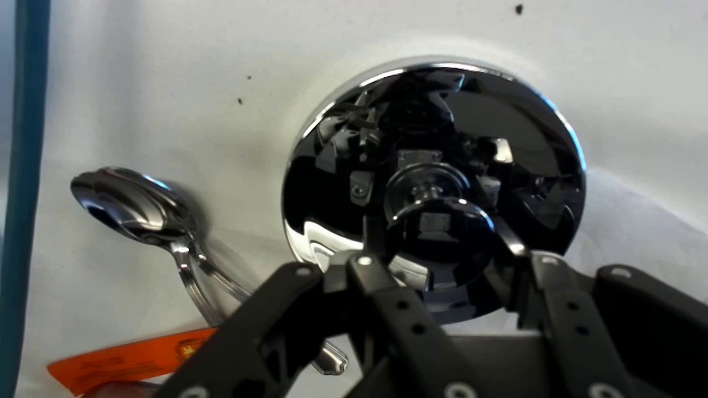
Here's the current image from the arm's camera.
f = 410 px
Q: What's the spatial distance between the silver lid at pixel x=426, y=149 and the spot at x=248, y=200? Roughly is fine.
A: roughly 86 mm
Q: How far do you reckon the spot at x=520, y=145 is from the spot at x=594, y=132? Roughly is fine.
A: Roughly 40 mm in a straight line.
Q: How far from the camera would you say the spot at x=436, y=23 is? Roughly is fine.
A: It's 155 mm away.
Q: Please tell me whether the spot at x=108, y=370 or the silver lid at pixel x=426, y=149 is farther from the camera.
A: The spot at x=108, y=370 is more distant.
Q: what is distance of the spot at x=594, y=132 to the camera
Roughly is fine.
A: Approximately 173 mm.
Q: Order the spot at x=248, y=200 and the spot at x=520, y=145 by distance to the camera: which is closest?
A: Going with the spot at x=520, y=145.
Q: How far does the spot at x=146, y=158 sit from the spot at x=328, y=151? Roughly is fine.
A: They're about 84 mm apart.
Q: Work out how far the spot at x=146, y=158 is from the camera's viewpoint. Roughly is fine.
A: Estimated at 181 mm.
